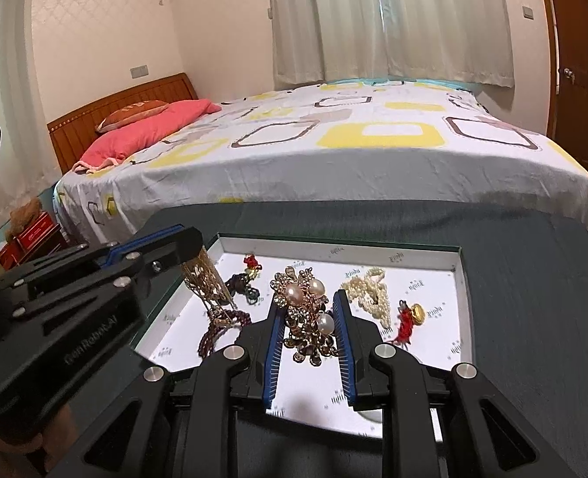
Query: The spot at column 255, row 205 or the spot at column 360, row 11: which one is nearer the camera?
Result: The spot at column 255, row 205.
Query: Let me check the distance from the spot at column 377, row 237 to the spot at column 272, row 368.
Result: Roughly 32.6 centimeters.
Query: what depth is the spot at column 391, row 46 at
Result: Roughly 127.4 centimeters.
